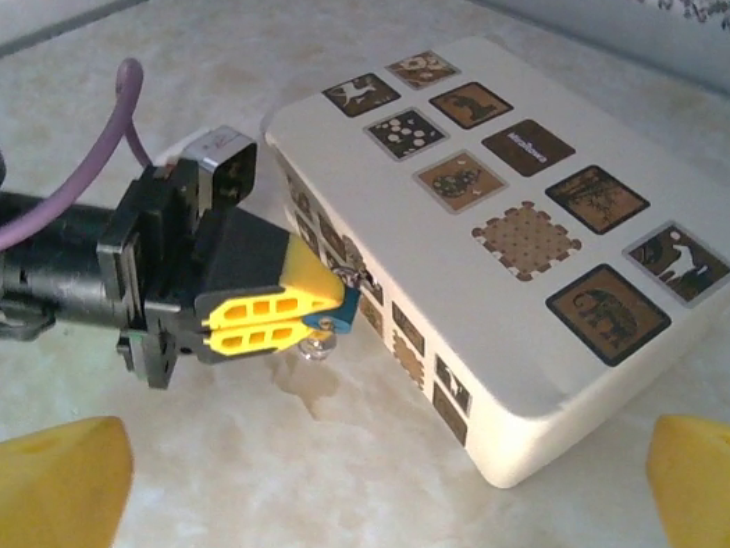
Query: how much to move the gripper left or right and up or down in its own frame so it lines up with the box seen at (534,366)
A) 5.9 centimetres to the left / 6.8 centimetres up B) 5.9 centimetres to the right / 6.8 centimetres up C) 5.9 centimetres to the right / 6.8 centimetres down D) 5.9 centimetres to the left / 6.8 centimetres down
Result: C
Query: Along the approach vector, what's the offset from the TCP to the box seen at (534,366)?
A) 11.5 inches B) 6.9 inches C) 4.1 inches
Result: C
